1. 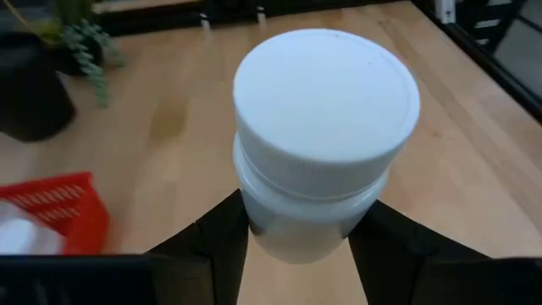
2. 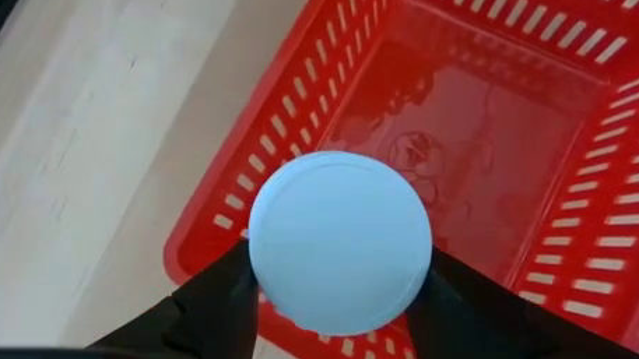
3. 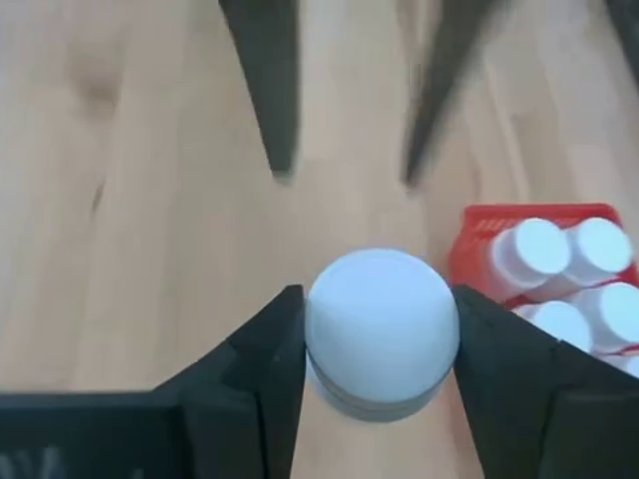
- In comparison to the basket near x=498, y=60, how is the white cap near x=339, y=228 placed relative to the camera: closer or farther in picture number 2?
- Closer.
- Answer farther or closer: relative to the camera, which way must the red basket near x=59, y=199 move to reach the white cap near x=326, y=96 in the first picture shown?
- Closer.
